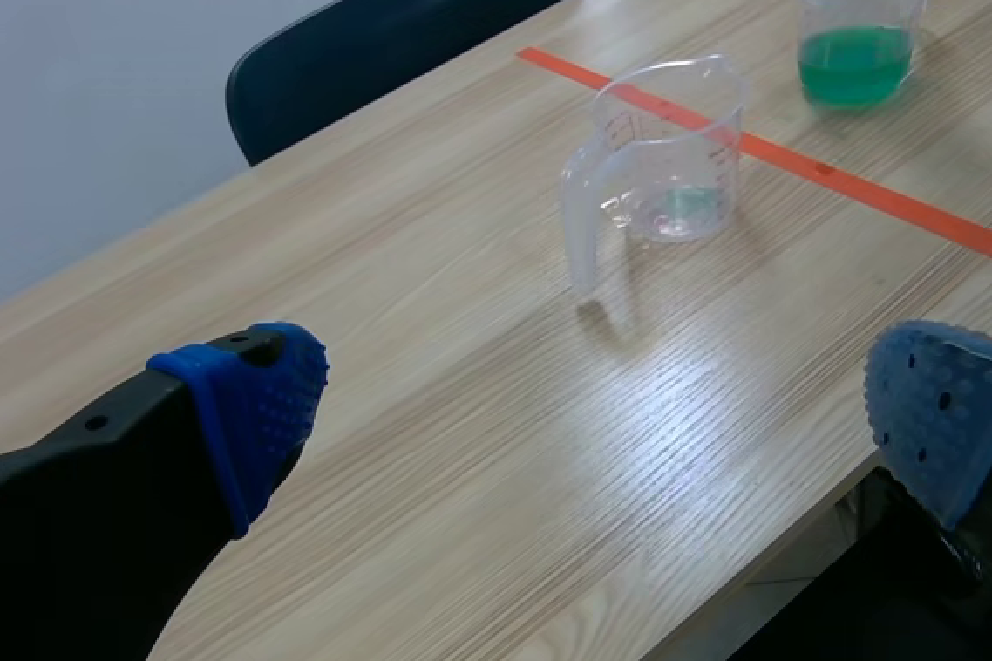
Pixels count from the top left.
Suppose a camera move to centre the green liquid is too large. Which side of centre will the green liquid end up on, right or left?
Left.
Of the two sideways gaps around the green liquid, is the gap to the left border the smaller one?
No.
